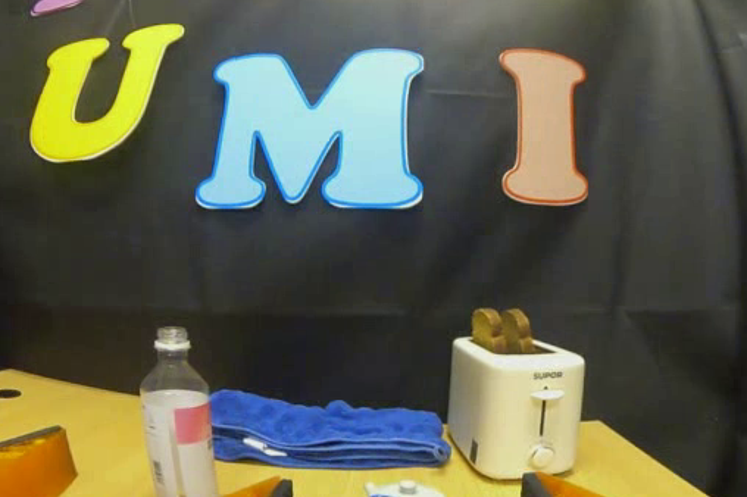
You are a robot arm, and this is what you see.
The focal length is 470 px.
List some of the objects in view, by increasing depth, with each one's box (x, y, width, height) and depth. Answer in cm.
- white toaster: [447, 338, 137, 141], 48.0 cm
- blue towel: [210, 390, 240, 79], 54.7 cm
- yellow letter U: [29, 24, 156, 138], 62.8 cm
- blue letter M: [196, 49, 227, 160], 69.0 cm
- brown letter I: [498, 49, 90, 157], 72.7 cm

